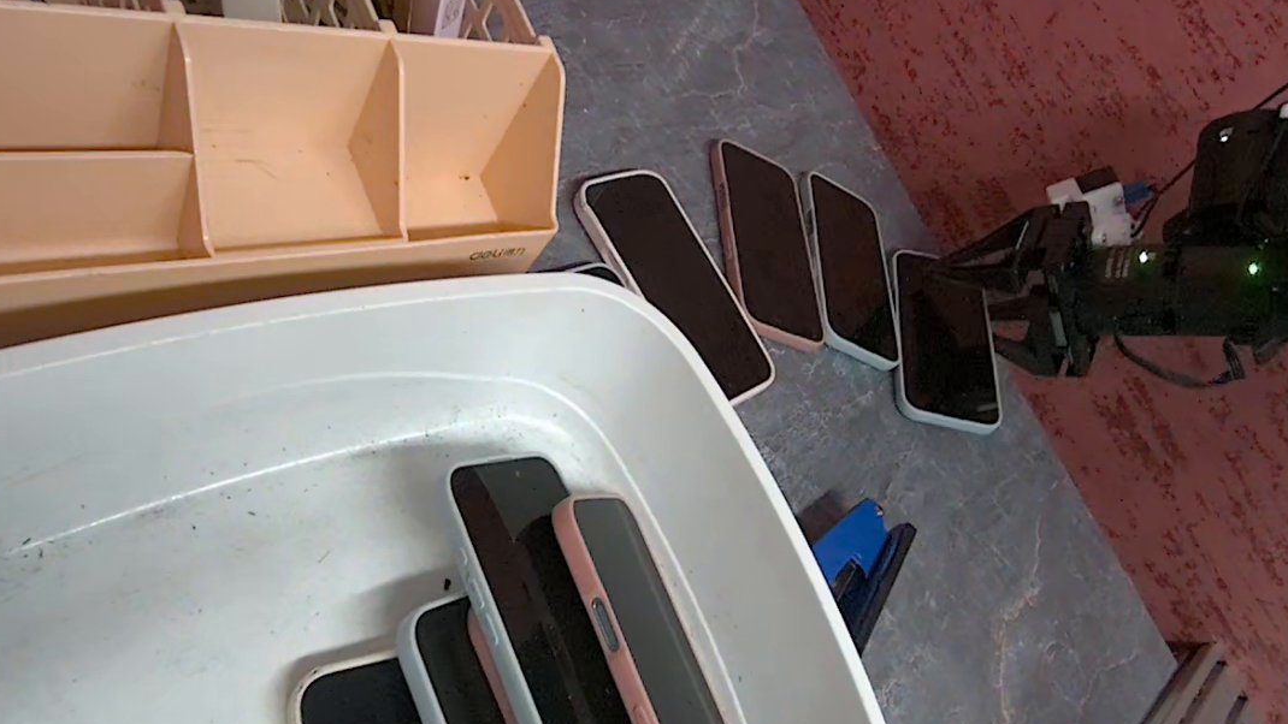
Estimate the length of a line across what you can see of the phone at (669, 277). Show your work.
Real span ≈ 15.3 cm
Edges: (606, 175), (744, 398)
Span in the image = √((744 - 606)² + (398 - 175)²) = 262 px
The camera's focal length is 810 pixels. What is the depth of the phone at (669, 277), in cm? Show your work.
Distance from the camera = focal length · real span / span in the image = 810 · 15.3 / 262 = 47.3 cm
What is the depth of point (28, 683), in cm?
25.9
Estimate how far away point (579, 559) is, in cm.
33.2
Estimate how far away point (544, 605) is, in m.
0.327
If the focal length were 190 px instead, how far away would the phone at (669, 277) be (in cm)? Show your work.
Distance from the camera = focal length · real span / span in the image = 190 · 15.3 / 262 = 11.1 cm
